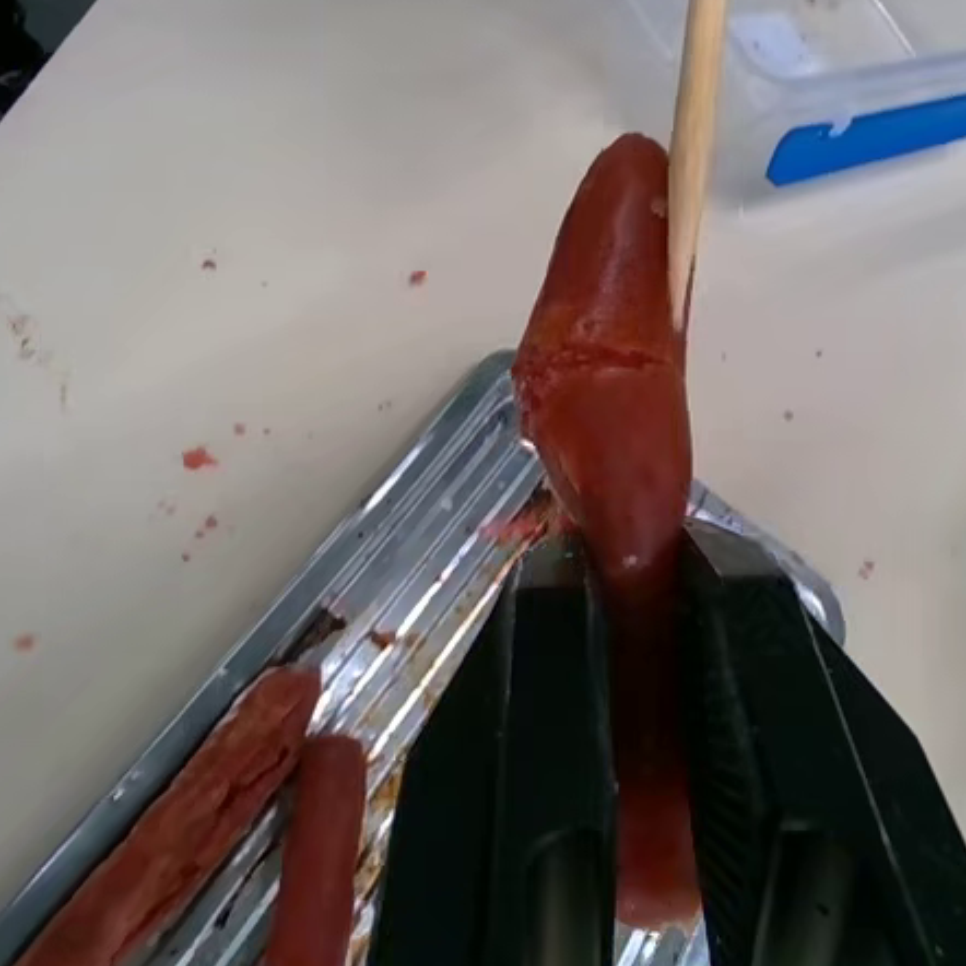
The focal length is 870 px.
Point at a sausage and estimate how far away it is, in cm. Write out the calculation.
Pixel: (610, 427)
Endpoints: (587, 173), (631, 924)
Apparent size = √((631 - 587)² + (924 - 173)²) = 752 px
Physical size ≈ 7.9 cm
Depth = focal length × physical size / apparent size = 870 × 7.9 / 752 = 9.1 cm
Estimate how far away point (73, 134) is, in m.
0.24
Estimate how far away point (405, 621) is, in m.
0.22
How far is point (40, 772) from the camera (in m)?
0.18
